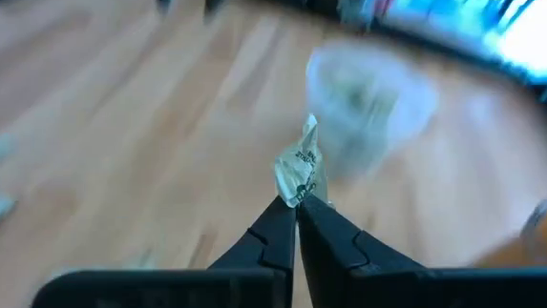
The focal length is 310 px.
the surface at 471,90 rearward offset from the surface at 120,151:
21.6 cm
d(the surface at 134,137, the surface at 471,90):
47.3 cm
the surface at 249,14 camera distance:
47.3 cm
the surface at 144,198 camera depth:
23.1 cm
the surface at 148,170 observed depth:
24.8 cm
